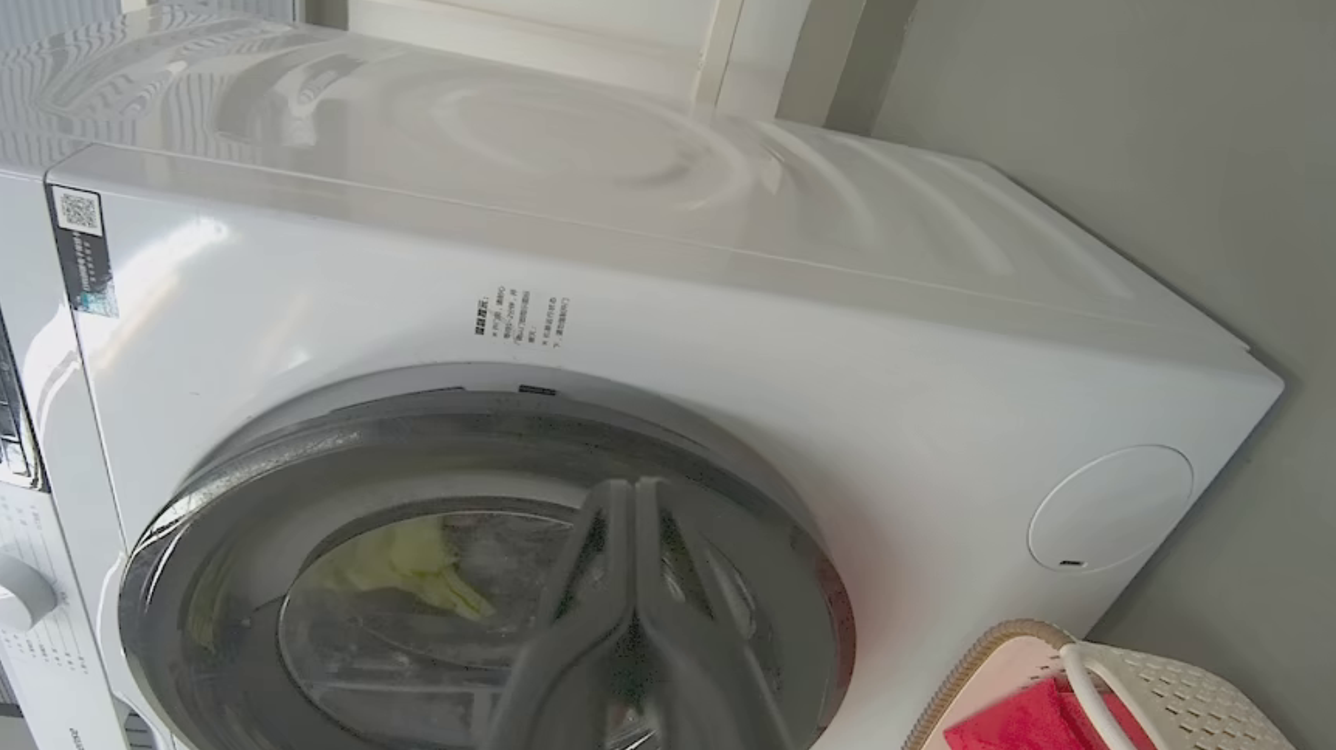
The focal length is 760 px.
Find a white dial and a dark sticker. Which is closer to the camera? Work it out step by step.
White dial: at (8, 592), depth: about 45.7 cm
Dark sticker: at (76, 205), depth: about 33.0 cm
Depths: 33.0 < 45.7
Answer: dark sticker
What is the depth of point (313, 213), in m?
0.34
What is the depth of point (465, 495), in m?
0.39
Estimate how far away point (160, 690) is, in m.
0.45
